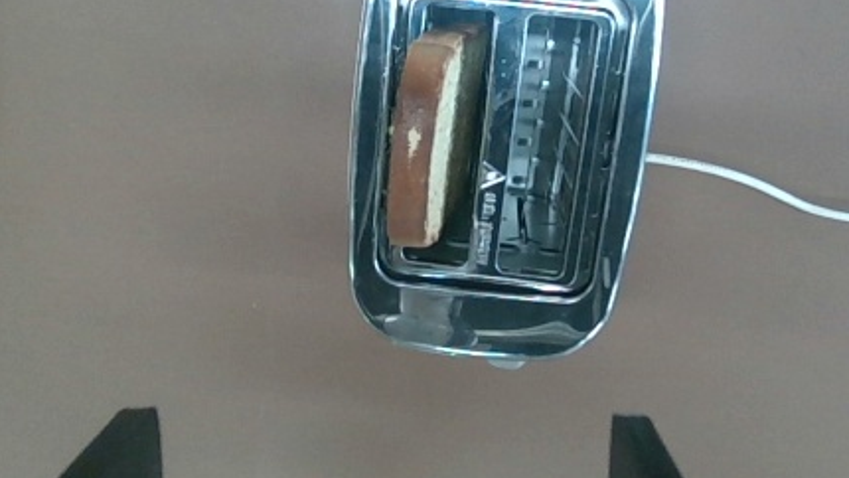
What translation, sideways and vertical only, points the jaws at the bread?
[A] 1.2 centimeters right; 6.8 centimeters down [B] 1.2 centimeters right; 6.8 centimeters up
[B] 1.2 centimeters right; 6.8 centimeters up
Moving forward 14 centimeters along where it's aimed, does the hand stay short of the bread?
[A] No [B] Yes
[B] Yes
